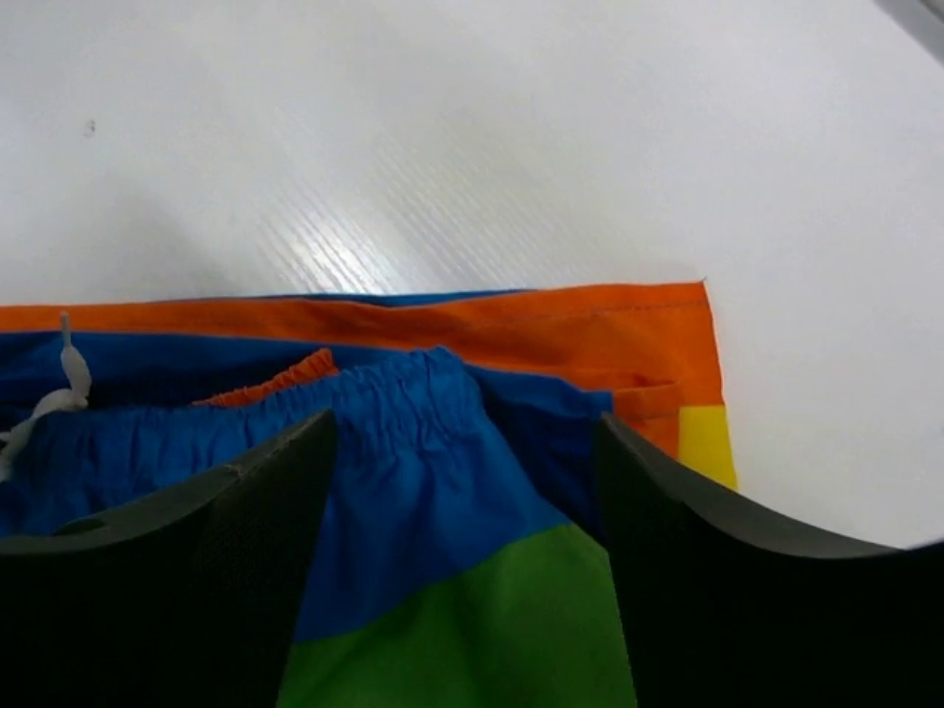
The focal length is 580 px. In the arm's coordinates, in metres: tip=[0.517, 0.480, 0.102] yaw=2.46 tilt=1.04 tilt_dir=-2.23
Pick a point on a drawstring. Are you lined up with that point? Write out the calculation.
Drawstring: pixel (77, 394)
Where the gripper would land if lowered vertically: (472, 428)
Offset right in the picture ≈ -0.135 m
Offset up in the picture ≈ 0.012 m
Picture right, in the arm's axes = (cos(yaw), sin(yaw)) = (cos(2.46), sin(2.46)) = (-0.777, 0.630)
Picture up, in the arm's axes = (-sin(yaw), cos(yaw)) = (-0.630, -0.777)
Move = offset right * picture right + offset up * picture up = -0.135 * (-0.777, 0.630) + 0.012 * (-0.630, -0.777) = (0.097, -0.094) m
Goal = tip + move = (0.517, 0.480) + (0.097, -0.094) = (0.614, 0.386) m
Distance to move = sqrt(0.097^2 + (-0.094)^2) = 0.135 m
Lined up (within 0.02 m)? 0.135 >= 0.02, so no
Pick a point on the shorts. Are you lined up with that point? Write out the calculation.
Shorts: pixel (428, 487)
Where the gripper would land if lowered vertically: (472, 428)
Offset right in the picture ≈ -0.013 m
Offset up in the picture ≈ -0.018 m
Picture right, in the arm's axes = (cos(yaw), sin(yaw)) = (cos(2.46), sin(2.46)) = (-0.777, 0.630)
Picture up, in the arm's axes = (-sin(yaw), cos(yaw)) = (-0.630, -0.777)
Move = offset right * picture right + offset up * picture up = -0.013 * (-0.777, 0.630) + (-0.018) * (-0.630, -0.777) = (0.021, 0.006) m
Goal = tip + move = (0.517, 0.480) + (0.021, 0.006) = (0.538, 0.486) m
Distance to move = sqrt(0.021^2 + 0.006^2) = 0.022 m
Lined up (within 0.02 m)? 0.022 >= 0.02, so no
